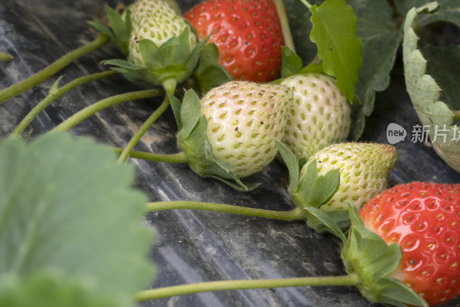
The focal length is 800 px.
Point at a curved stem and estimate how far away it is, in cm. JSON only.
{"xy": [244, 285], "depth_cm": 19.0}
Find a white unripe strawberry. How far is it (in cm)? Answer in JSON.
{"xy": [246, 123], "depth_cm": 22.6}
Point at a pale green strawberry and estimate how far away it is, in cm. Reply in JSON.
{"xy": [354, 171], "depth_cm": 22.6}
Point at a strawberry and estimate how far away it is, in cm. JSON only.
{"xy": [424, 239], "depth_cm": 20.5}
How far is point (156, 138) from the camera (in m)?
0.245
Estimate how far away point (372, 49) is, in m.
0.282
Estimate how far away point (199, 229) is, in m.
0.218
